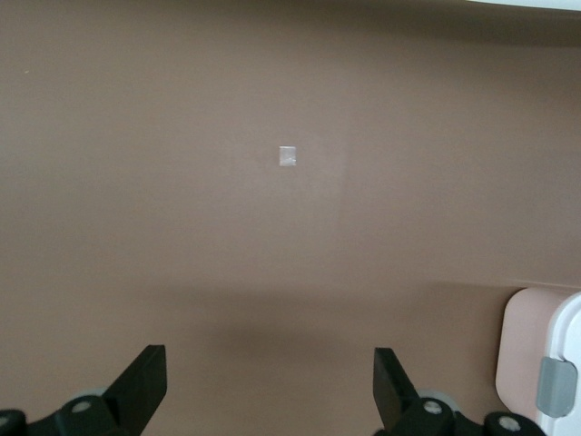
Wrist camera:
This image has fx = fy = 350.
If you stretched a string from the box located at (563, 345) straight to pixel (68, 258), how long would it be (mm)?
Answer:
Around 657 mm.
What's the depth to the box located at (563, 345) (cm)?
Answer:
Its depth is about 39.3 cm.
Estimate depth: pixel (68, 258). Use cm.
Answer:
That's 52.0 cm.
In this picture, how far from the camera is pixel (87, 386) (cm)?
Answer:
About 53.3 cm from the camera.
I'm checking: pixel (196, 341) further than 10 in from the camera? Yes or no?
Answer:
yes
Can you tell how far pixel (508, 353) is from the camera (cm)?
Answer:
About 49.4 cm from the camera.
